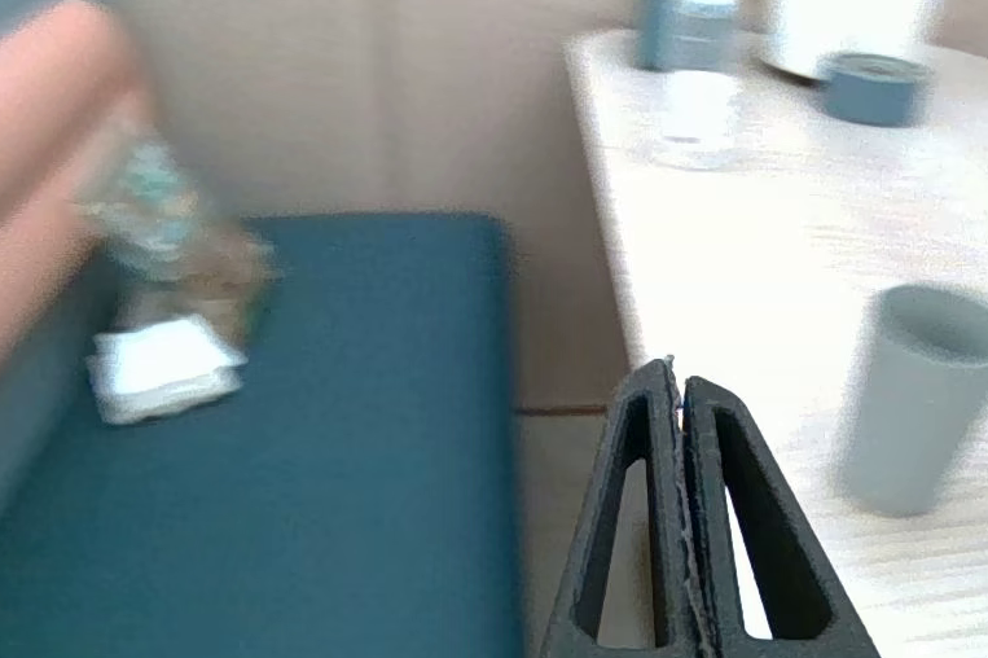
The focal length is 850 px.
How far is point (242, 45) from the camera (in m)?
1.349
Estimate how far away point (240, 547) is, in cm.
87.8
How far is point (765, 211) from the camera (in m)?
0.805
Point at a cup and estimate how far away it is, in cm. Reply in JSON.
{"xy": [921, 399], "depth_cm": 41.8}
